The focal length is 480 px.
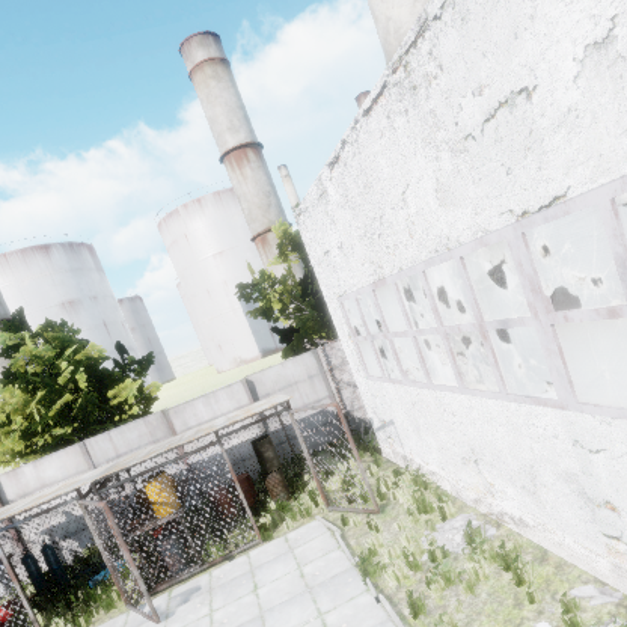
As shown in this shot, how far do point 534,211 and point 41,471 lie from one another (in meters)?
16.9

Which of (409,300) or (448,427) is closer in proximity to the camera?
(448,427)

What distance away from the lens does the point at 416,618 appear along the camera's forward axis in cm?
702

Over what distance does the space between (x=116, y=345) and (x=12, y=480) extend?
5562mm

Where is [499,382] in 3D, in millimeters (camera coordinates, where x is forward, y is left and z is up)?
(7324, -2918, -1094)

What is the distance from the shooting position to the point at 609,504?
575 cm

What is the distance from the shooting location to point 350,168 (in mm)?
9866

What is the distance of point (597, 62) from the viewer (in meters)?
4.29

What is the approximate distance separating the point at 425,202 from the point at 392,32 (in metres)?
12.8

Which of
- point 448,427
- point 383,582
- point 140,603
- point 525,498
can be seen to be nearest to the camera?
point 525,498

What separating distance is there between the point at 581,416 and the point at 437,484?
20.3 ft

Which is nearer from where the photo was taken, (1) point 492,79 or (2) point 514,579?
(1) point 492,79

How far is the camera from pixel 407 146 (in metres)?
7.61

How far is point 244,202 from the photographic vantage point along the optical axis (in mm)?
64905

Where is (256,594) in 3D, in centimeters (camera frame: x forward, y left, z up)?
(953, 117, -589)

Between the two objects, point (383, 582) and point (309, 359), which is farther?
point (309, 359)

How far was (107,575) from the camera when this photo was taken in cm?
1331

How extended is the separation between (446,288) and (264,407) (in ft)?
24.0

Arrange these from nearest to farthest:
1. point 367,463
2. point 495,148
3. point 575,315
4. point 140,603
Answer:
point 575,315 → point 495,148 → point 140,603 → point 367,463

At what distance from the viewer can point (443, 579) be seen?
7476mm

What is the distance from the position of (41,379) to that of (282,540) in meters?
11.2

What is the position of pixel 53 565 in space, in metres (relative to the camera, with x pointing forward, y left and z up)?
(13.67, 7.56, -7.40)

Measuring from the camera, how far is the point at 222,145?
6499 centimetres
